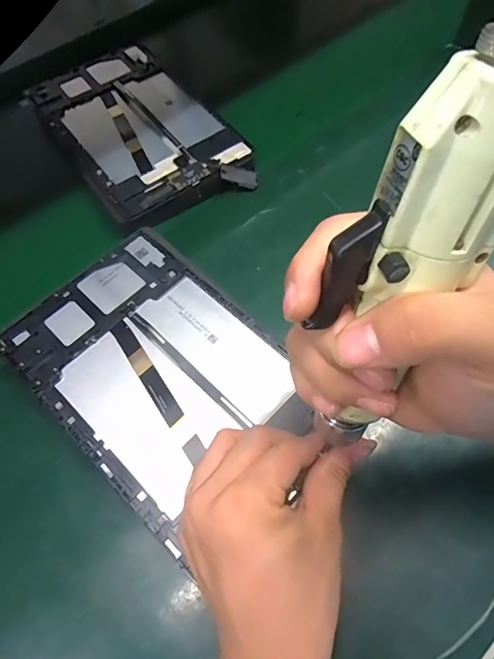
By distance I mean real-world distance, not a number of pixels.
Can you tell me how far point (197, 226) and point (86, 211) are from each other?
12.7 cm

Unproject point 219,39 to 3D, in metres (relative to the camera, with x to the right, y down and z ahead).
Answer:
(-0.065, -0.676, 1.032)

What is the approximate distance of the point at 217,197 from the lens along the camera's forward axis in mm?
435

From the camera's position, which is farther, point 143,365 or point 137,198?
point 137,198

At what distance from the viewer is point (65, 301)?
35.5cm

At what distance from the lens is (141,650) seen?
270 mm

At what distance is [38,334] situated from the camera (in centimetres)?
34.0

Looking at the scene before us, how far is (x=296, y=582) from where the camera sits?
20.2 centimetres

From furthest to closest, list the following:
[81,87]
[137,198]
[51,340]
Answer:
[81,87] → [137,198] → [51,340]

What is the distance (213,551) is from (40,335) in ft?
0.710

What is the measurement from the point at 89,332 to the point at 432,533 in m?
0.284

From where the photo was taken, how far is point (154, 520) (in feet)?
0.910

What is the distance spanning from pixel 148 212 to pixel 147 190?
0.025 meters

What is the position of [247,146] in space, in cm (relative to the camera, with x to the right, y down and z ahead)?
(0.1, -18.4, 44.6)

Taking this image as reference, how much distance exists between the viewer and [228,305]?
0.352m

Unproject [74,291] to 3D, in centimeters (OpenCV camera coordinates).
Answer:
(-13.9, -3.0, 35.8)

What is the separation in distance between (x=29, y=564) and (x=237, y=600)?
161 millimetres

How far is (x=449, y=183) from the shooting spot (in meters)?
0.125

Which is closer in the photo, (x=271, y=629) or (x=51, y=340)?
(x=271, y=629)

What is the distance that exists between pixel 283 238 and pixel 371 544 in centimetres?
25.9

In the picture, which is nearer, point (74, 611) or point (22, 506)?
point (74, 611)

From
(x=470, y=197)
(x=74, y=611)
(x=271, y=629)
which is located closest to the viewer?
(x=470, y=197)

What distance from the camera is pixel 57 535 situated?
0.973 ft
